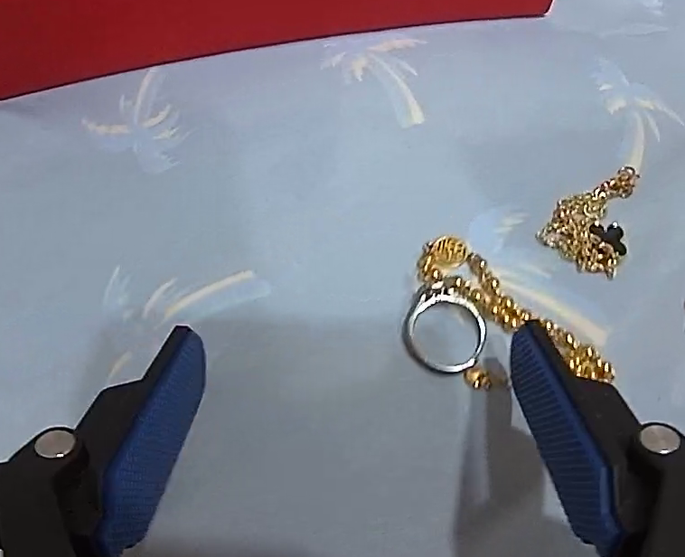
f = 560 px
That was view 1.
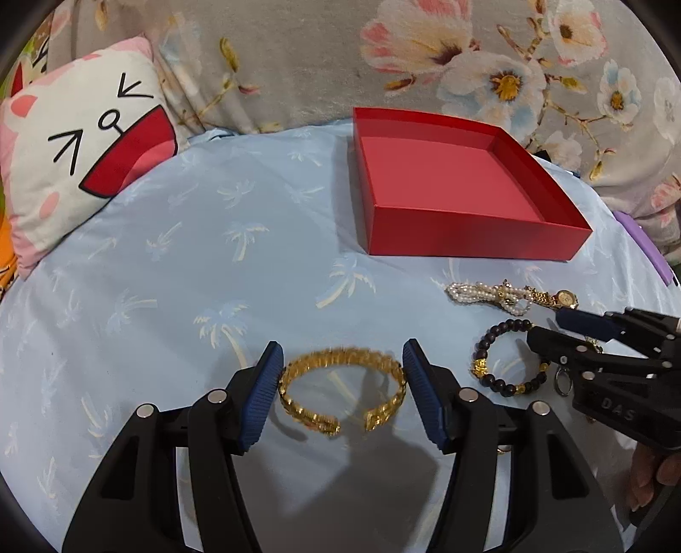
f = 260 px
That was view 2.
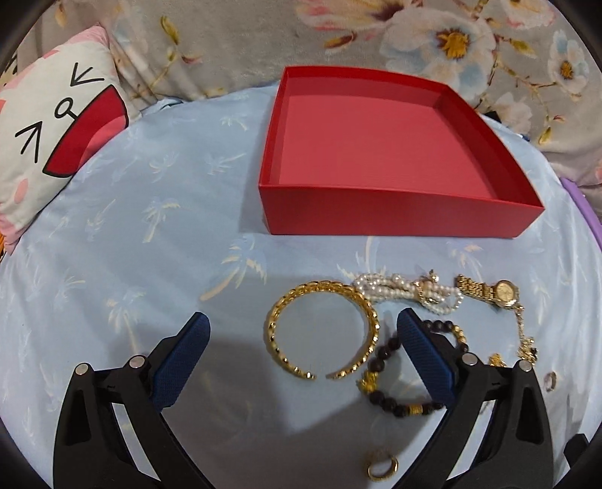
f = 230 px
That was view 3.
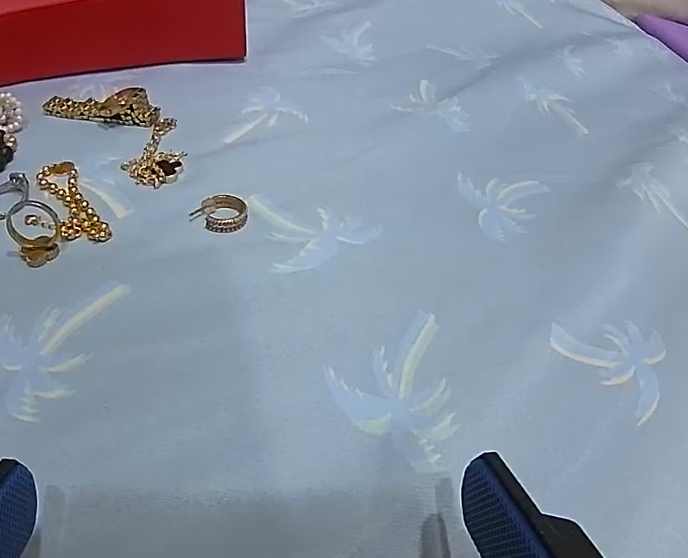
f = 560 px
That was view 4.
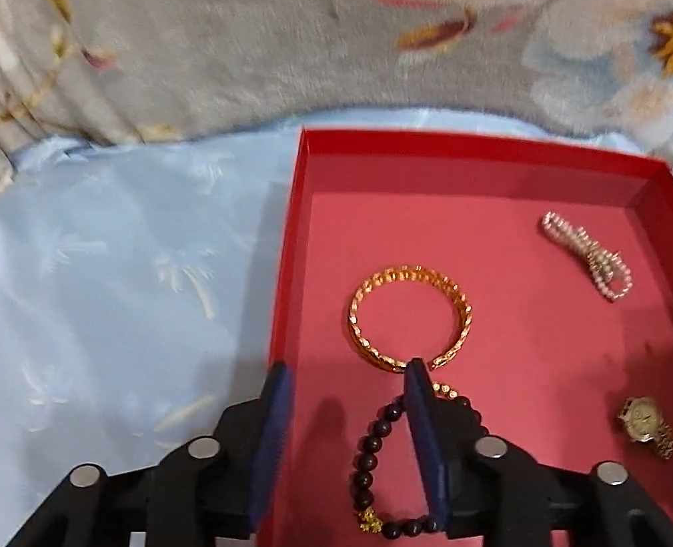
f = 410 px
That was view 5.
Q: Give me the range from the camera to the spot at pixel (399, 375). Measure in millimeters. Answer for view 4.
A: 161
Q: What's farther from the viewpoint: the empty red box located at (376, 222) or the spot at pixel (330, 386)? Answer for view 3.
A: empty red box located at (376, 222)
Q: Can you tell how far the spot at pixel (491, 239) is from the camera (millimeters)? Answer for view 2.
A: 187
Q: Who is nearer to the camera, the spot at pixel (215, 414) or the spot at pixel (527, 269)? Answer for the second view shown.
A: spot at pixel (215, 414)
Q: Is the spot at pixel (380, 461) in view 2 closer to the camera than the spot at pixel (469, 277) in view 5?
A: Yes.
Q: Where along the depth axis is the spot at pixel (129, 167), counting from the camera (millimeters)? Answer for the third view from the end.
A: 223
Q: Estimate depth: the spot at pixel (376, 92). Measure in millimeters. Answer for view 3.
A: 265
